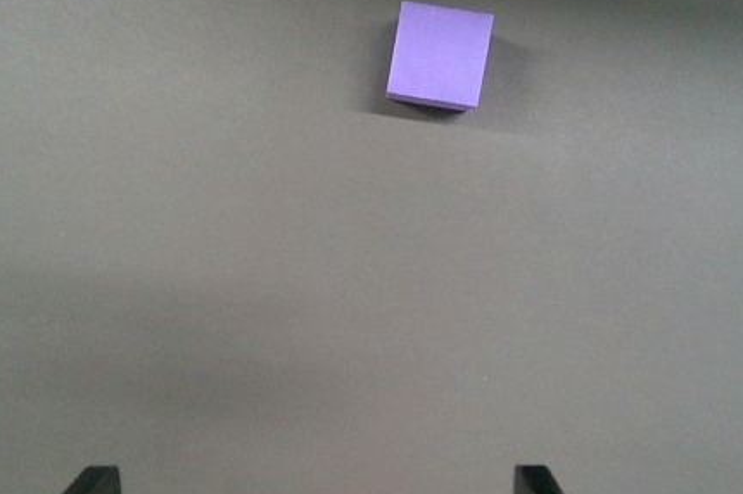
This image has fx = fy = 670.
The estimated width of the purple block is 0.059 m.
